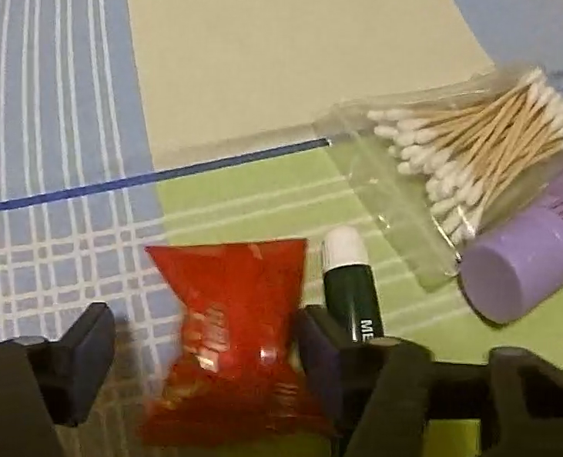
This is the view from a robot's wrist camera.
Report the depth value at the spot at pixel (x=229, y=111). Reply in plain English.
As far as I can tell, the spot at pixel (x=229, y=111) is 21.8 cm from the camera.

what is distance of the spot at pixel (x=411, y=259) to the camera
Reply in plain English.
The depth at the spot at pixel (x=411, y=259) is 19.6 cm.

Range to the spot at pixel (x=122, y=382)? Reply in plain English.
The depth of the spot at pixel (x=122, y=382) is 17.3 cm.

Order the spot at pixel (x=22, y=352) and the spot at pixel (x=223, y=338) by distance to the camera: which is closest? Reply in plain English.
Of the spot at pixel (x=223, y=338) and the spot at pixel (x=22, y=352), the one nearer the lens is the spot at pixel (x=22, y=352).

